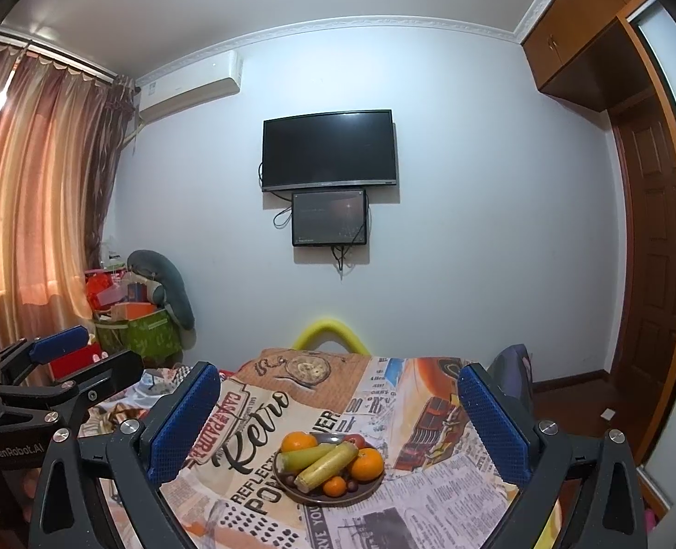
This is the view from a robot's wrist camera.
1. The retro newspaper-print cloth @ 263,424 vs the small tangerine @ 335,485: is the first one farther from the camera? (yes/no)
yes
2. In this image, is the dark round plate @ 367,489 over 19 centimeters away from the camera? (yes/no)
yes
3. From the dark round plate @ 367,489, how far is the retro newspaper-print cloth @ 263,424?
27.9 centimeters
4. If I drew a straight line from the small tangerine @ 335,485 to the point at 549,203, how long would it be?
179.8 centimeters
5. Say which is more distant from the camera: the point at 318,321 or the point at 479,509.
the point at 318,321
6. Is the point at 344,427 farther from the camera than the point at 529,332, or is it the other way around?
the point at 529,332
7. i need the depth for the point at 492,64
128.8 centimeters
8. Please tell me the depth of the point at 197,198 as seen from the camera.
161.4 centimeters
